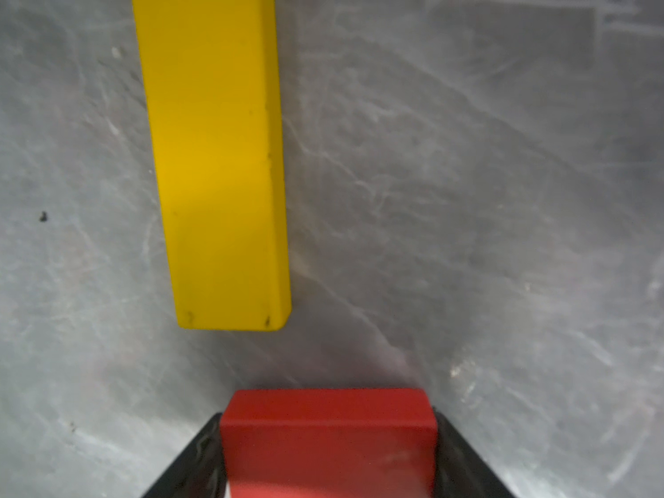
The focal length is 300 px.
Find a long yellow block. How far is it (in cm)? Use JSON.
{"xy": [209, 61], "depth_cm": 6.8}
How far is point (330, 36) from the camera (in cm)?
7.7
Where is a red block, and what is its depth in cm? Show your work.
Pixel: (316, 448)
Edges: (223, 448), (434, 448)
Size in the image = 434 - 223 = 211 px
Physical size ≈ 5.8 cm
Depth = focal length * physical size / size in the image = 300 * 5.8 / 211 = 8.2 cm
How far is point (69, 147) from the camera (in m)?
0.091
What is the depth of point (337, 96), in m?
0.080
